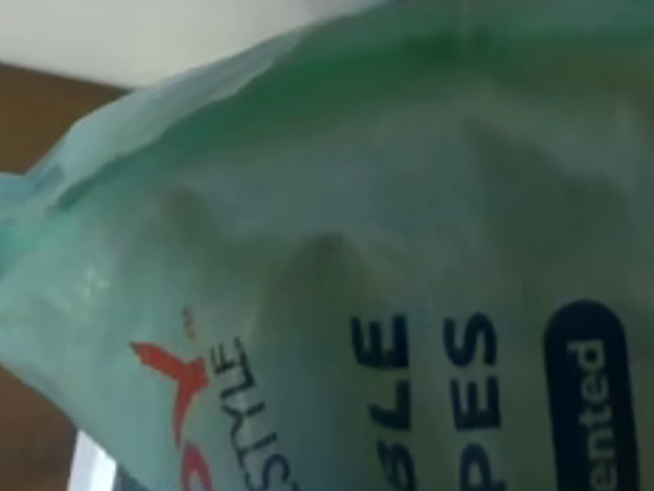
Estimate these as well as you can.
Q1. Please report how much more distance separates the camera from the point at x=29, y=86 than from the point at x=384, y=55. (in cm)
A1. 18.7

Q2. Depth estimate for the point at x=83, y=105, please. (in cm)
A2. 26.3

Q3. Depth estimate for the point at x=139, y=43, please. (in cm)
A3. 24.4

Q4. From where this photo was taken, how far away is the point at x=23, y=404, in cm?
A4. 23.1

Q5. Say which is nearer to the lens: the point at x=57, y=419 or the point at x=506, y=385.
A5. point at x=506, y=385

